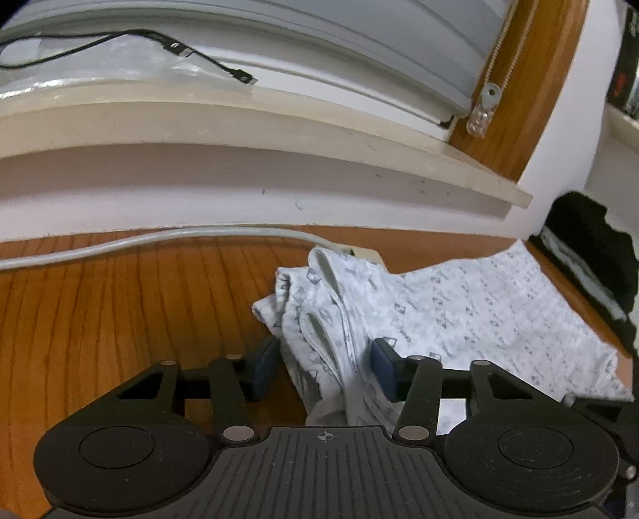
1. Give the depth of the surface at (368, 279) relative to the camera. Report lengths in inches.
8 in
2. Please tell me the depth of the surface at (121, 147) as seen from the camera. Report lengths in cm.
16 cm
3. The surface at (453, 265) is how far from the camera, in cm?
30 cm
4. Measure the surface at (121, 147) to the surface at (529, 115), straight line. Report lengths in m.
0.48 m
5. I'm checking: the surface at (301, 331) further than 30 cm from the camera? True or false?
false
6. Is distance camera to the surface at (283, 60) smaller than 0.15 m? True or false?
false
